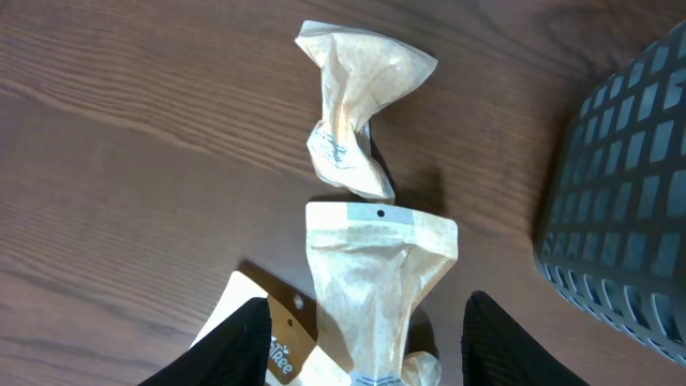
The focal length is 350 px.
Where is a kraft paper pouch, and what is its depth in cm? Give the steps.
Pixel: (375, 69)
Endpoints: (325, 180), (372, 33)
Size in pixels = sqrt((372 - 325)^2 + (180 - 33)^2) = 154 px
True size: about 15.5 cm
Distance = focal length * true size / size in pixels = 350 * 15.5 / 154 = 35.2 cm
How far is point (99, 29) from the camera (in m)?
0.40
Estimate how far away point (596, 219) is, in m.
0.25
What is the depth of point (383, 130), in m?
0.38
